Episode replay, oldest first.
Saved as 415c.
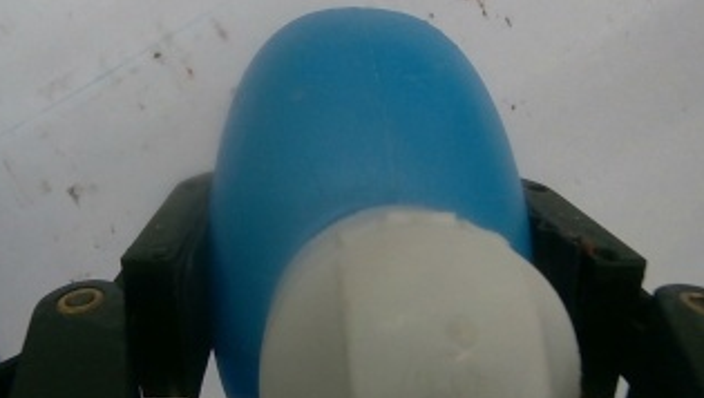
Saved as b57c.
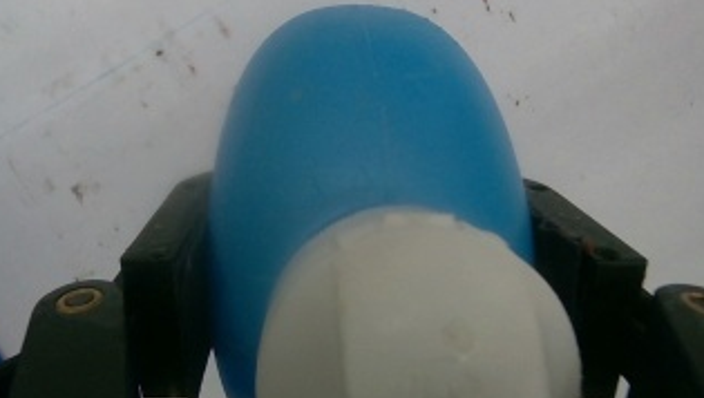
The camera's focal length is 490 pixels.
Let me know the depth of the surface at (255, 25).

about 221 mm

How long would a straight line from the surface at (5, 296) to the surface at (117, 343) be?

about 212 mm

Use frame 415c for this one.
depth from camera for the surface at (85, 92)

about 214 mm

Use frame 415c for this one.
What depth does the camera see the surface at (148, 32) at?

about 215 mm

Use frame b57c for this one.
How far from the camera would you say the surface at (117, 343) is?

about 60 mm

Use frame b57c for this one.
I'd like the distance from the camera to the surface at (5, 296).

about 221 mm

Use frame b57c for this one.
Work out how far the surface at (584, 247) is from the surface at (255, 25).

about 184 mm

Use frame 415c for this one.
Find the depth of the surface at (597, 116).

about 250 mm

